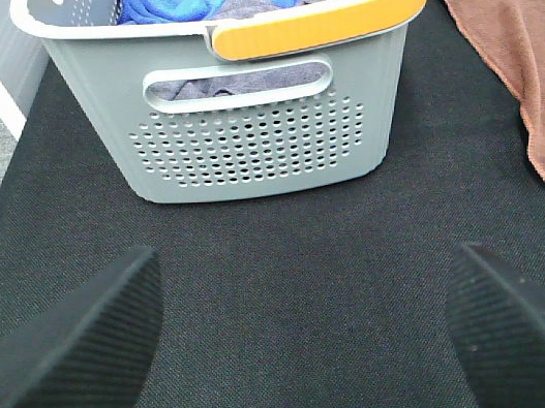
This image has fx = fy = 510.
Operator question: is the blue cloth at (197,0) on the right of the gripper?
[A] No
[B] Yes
[A]
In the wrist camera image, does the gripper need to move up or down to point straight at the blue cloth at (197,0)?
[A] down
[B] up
[B]
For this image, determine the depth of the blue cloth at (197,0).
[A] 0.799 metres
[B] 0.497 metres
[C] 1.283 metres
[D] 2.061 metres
[B]
